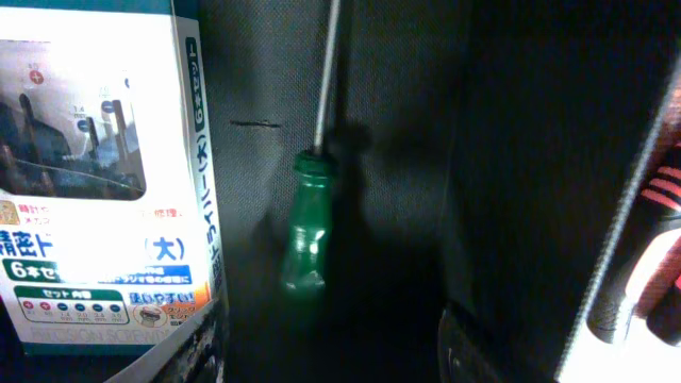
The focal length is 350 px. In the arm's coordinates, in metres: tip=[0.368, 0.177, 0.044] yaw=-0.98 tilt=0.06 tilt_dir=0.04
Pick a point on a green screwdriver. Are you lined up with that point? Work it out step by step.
Green screwdriver: pixel (303, 282)
Spot straight below the gripper: (333, 229)
Offset right in the image ≈ -0.012 m
Offset up in the image ≈ -0.016 m
Image right, in the arm's axes = (cos(yaw), sin(yaw)) = (cos(-0.98), sin(-0.98)) = (0.557, -0.830)
Image up, in the arm's axes = (-sin(yaw), cos(yaw)) = (0.830, 0.557)
Move = offset right × image right + offset up × image up = -0.012 × (0.557, -0.830) + (-0.016) × (0.830, 0.557) = (-0.020, 0.001) m
New position = tip + move = (0.368, 0.177) + (-0.020, 0.001) = (0.348, 0.178) m
Length of the move = √((-0.020)² + 0.001²) = 0.02002 m
Lined up (within 0.02 m)? 0.02002 ≥ 0.02, so no
